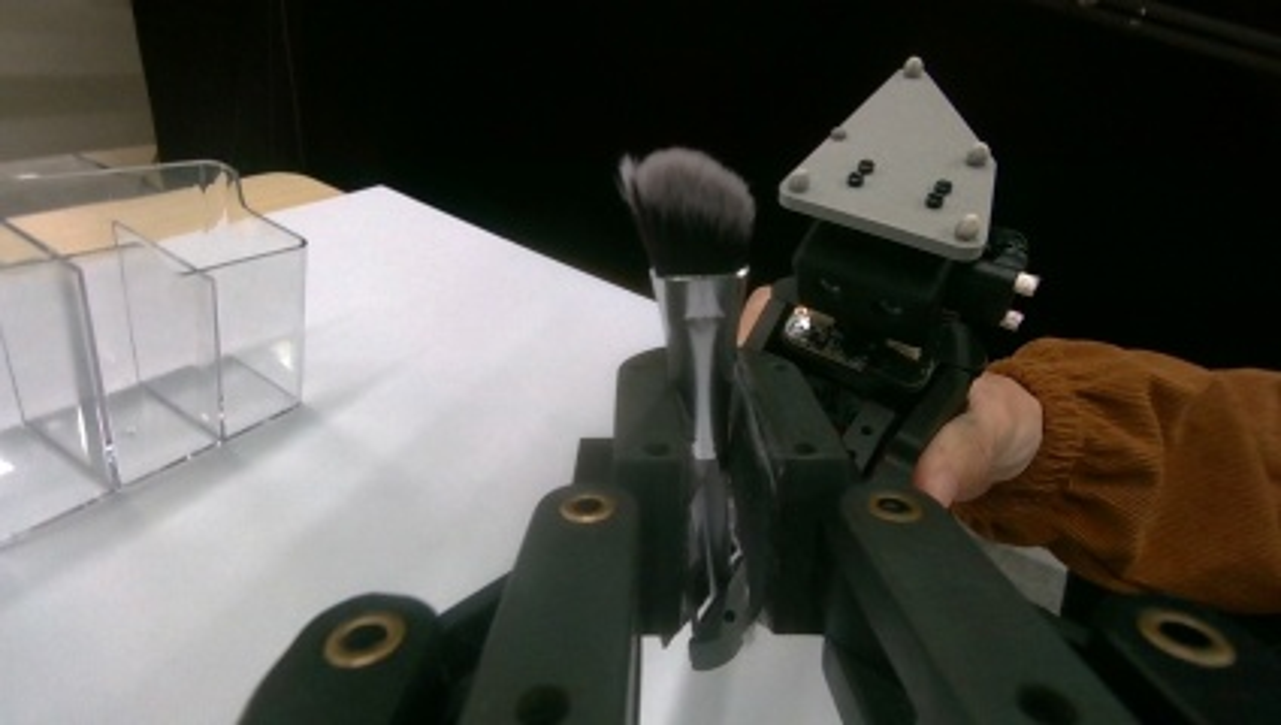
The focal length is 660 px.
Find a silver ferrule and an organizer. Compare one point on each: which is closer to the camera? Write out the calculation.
Silver ferrule: pixel (705, 345), depth ~ 8.6 cm
Organizer: pixel (152, 279), depth ~ 21.9 cm
Depths: 8.6 < 21.9
Closer: silver ferrule
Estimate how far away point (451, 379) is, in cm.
36.5
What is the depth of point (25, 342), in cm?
19.5
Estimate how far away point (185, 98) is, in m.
1.12
